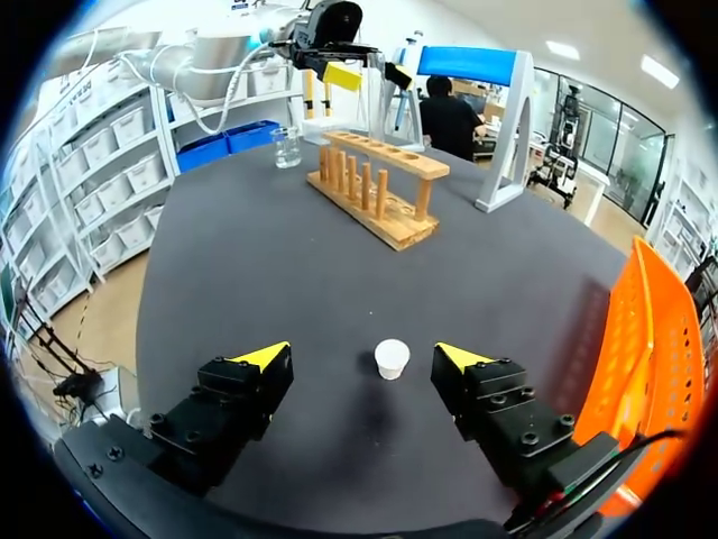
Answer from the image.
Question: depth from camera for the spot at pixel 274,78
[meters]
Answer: It's 1.301m away.

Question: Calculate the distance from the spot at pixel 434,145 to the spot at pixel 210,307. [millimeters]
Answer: Somewhere around 1786mm.

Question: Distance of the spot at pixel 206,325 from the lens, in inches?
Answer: About 7.0in.

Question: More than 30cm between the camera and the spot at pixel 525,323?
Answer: no

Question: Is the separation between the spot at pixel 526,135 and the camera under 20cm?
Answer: no

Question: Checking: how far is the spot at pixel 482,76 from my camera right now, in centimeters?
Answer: Close to 25.1cm.

